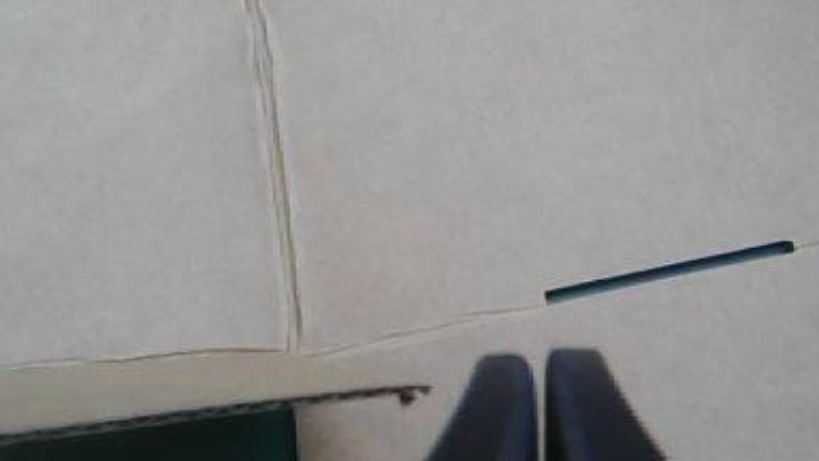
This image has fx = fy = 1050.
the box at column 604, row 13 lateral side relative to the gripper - right
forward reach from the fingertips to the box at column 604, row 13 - 0.167 metres
